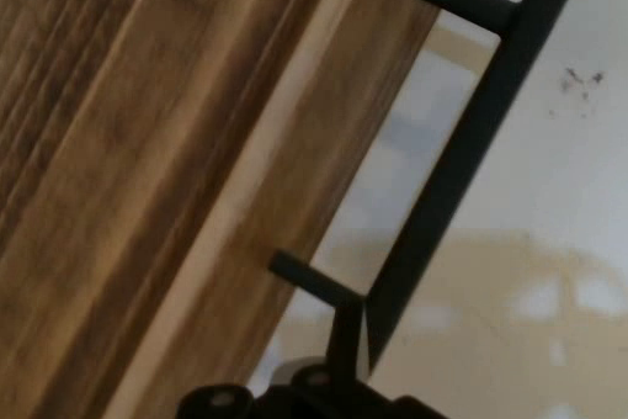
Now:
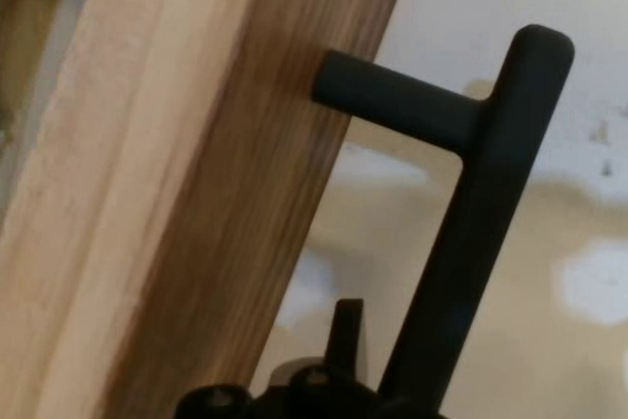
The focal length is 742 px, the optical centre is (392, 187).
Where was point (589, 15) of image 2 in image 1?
out of view
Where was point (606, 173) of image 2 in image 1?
out of view
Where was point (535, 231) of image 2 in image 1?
out of view
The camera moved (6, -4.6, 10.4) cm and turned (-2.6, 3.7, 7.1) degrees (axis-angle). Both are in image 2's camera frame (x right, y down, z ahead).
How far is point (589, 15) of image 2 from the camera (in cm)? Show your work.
Match in image 1: out of view, so can't triangulate
Depth ≈ 23.4 cm
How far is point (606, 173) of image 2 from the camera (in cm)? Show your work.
Match in image 1: out of view, so can't triangulate
Depth ≈ 23.1 cm
